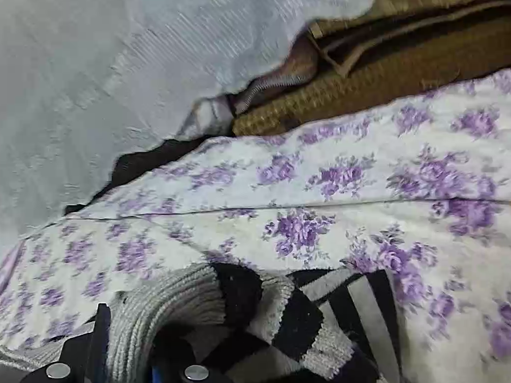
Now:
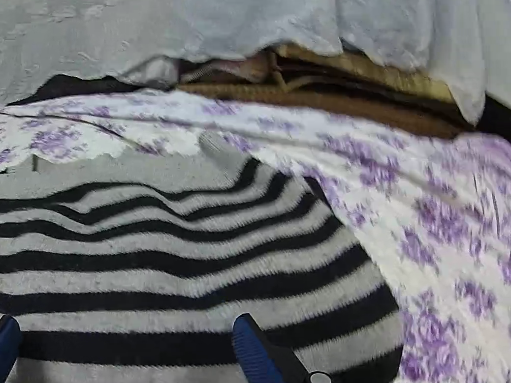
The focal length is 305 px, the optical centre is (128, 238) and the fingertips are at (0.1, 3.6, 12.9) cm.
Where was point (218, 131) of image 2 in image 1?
[281, 210]
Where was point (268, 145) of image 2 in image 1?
[337, 213]
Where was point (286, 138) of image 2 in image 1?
[355, 200]
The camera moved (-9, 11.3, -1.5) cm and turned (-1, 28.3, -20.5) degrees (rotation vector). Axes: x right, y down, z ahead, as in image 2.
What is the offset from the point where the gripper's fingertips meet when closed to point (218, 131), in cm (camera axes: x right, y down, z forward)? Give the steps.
Same point in image 1: (281, 210)
Lens distortion: too large to triangulate
Depth by eye ≈ 30.5 cm
Right of the camera ≈ 9.7 cm
Down from the camera ≈ -11.6 cm
Offset = (right, down, depth) − fingertips = (9.7, -11.6, 30.5) − (0.1, 3.6, 12.9) = (9.6, -15.2, 17.6) cm
Would closing now pinch that exact spot? no
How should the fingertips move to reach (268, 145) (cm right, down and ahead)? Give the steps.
Same point in image 1: (337, 213)
Lens distortion: too large to triangulate
Depth by eye ≈ 27.2 cm
Right of the camera ≈ 14.0 cm
Down from the camera ≈ -9.3 cm
Offset = (right, down, depth) − fingertips = (14.0, -9.3, 27.2) − (0.1, 3.6, 12.9) = (13.9, -12.9, 14.3) cm
Would closing now pinch that exact spot? no
